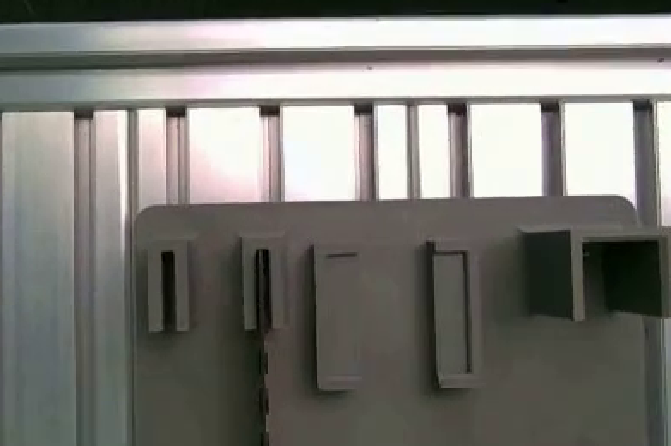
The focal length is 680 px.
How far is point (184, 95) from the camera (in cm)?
28.9
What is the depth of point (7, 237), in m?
0.287
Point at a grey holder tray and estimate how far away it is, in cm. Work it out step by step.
Position in the image: (457, 347)
Edge pixels: (134, 422), (644, 410)
Apparent span = sqrt((644 - 134)**2 + (422 - 410)**2) = 510 px
Physical span ~ 21.0 cm
Distance from the camera = focal length * physical span / apparent span = 680 * 21.0 / 510 = 28.0 cm
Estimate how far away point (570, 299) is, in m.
0.242
